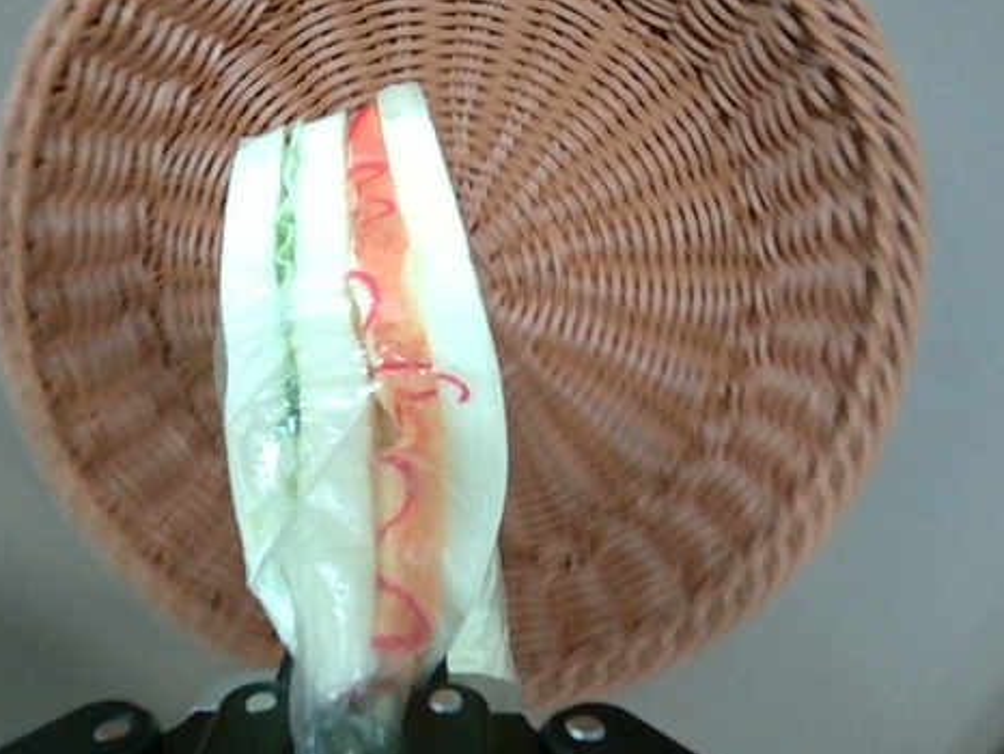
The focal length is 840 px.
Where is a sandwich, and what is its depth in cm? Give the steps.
Position in the image: (367, 423)
Endpoints: (236, 507), (507, 458)
Size in the image = √((507 − 236)² + (507 − 458)²) = 275 px
Actual size ≈ 5.4 cm
Depth = focal length × actual size ÷ size in the image = 840 × 5.4 ÷ 275 = 16.5 cm
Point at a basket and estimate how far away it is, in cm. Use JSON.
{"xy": [694, 164], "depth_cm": 28.6}
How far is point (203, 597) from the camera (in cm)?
28.8
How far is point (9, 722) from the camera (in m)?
0.356
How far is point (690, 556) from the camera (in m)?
0.285
